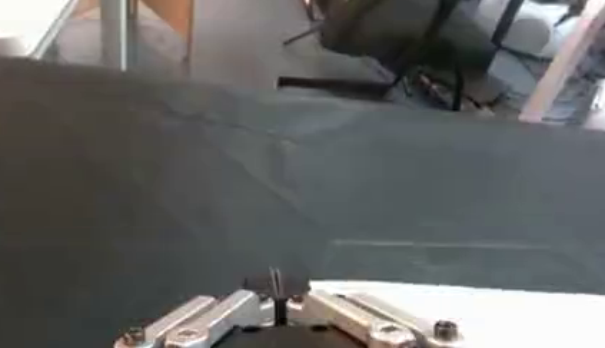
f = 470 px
### At what distance from the camera does the point at (555,344) appear, in centimetres? Digits only.
24.3

### Out of the point at (305,241) and the point at (489,194), which one is the farther away?
point at (489,194)

### Depth of the point at (579,199) from the viewer, in centimetres? Digits only.
33.9

### I want to know how far the point at (325,156) is from the camera. Give it in centimetres. Digits only.
31.7

### How far apart, point to point, are the point at (384,5) and the point at (555,344), in centimetres? Digits only.
123.4

### Can you tell me whether the point at (384,5) or the point at (105,312) is closer to the camera?
point at (105,312)

### Checking: how far is the point at (579,199) from the point at (305,241), in centimetres? Digits only.
20.3

### Estimate, in the real 3D scene, the distance from the point at (325,156) to the point at (105,312). Give it in centimetres. Digits only.
17.1

